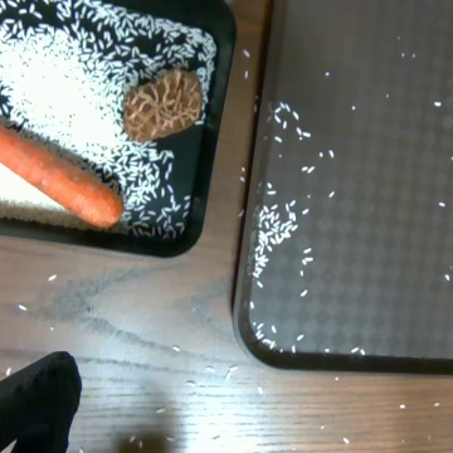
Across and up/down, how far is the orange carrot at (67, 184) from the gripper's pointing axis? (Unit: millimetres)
left: 138 millimetres, down: 22 millimetres

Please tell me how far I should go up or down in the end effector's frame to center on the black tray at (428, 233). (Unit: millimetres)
down: 96 millimetres

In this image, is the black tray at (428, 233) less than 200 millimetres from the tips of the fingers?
no

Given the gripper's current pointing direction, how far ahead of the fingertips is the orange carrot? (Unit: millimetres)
~187 millimetres

